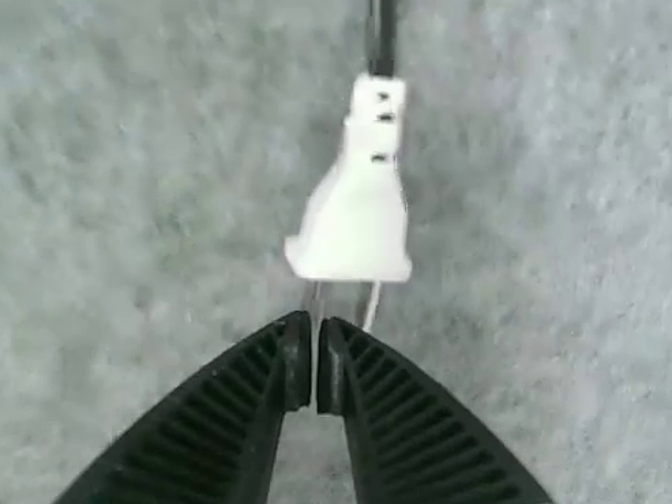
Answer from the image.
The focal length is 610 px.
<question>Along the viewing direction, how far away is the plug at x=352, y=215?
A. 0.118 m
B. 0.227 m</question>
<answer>A.</answer>
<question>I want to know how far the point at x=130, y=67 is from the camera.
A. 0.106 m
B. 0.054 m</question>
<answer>A.</answer>
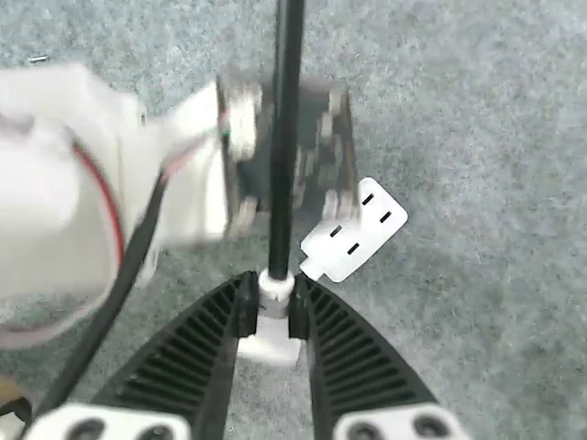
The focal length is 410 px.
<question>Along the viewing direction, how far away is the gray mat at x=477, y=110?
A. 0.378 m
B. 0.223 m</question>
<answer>B.</answer>
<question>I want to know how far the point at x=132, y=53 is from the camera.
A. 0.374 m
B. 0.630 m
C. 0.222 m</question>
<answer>C.</answer>
